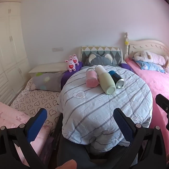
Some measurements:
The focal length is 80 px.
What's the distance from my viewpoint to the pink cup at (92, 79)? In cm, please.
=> 41.9
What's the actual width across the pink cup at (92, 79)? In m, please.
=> 0.064
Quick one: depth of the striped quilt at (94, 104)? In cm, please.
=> 34.3
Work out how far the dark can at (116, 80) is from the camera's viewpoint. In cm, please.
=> 40.0
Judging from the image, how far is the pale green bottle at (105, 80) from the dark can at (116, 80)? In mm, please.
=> 71
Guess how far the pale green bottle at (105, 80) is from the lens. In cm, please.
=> 38.7
